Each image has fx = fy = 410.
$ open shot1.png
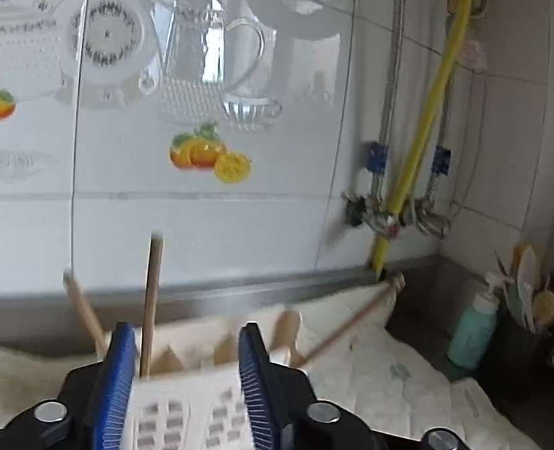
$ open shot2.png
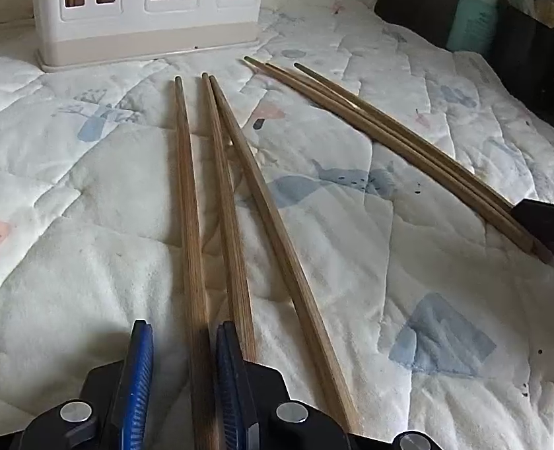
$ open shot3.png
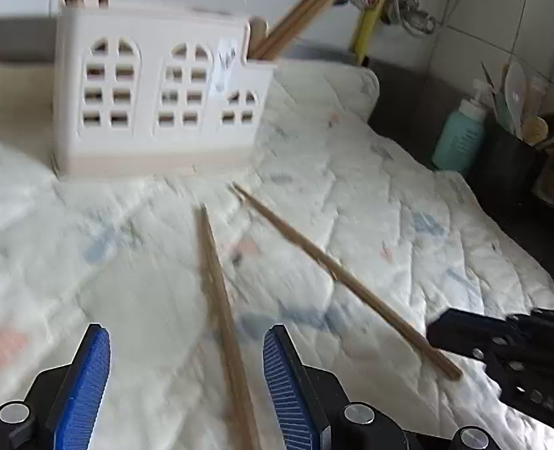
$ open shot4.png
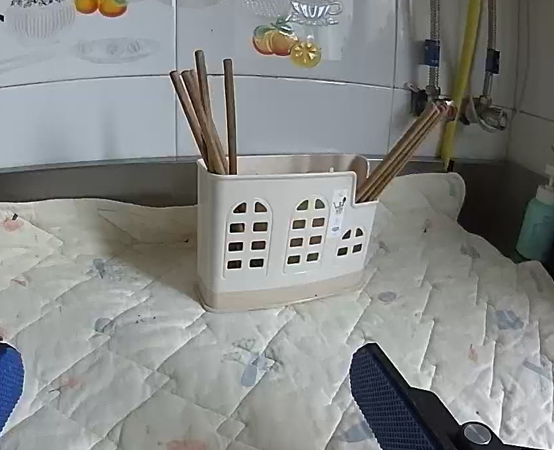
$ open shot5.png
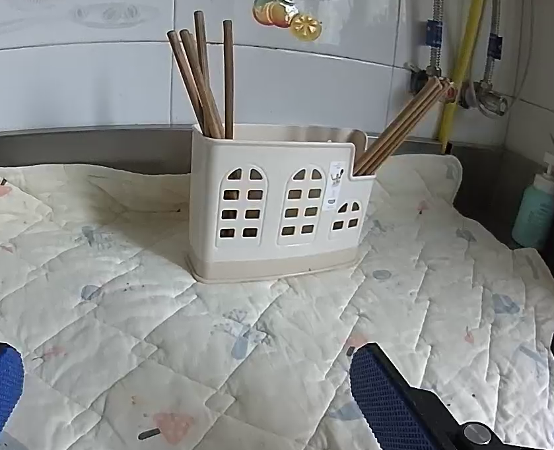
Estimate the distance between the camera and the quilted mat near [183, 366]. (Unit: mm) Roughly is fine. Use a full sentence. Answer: The quilted mat near [183, 366] appears at a camera distance of 286 mm.
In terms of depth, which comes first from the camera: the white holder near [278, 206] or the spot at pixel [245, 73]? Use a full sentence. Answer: For the white holder near [278, 206] versus the spot at pixel [245, 73], closer to the camera is the white holder near [278, 206].
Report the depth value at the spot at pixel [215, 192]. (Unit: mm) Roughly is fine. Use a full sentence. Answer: Seen from the camera, the spot at pixel [215, 192] lies at a depth of 357 mm.
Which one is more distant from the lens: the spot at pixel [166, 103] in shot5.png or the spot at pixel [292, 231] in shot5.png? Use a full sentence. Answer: Of the spot at pixel [166, 103] in shot5.png and the spot at pixel [292, 231] in shot5.png, the camera is farther from the spot at pixel [166, 103] in shot5.png.
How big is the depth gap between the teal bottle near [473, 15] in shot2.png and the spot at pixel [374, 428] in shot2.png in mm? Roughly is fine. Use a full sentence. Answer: How much farther the teal bottle near [473, 15] in shot2.png is than the spot at pixel [374, 428] in shot2.png from the camera: 379 mm.
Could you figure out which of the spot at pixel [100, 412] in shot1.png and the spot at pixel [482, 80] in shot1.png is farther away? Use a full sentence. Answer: Of the spot at pixel [100, 412] in shot1.png and the spot at pixel [482, 80] in shot1.png, the camera is farther from the spot at pixel [482, 80] in shot1.png.
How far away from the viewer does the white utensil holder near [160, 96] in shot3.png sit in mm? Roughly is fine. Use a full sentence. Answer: The camera is separated from the white utensil holder near [160, 96] in shot3.png by 303 mm.
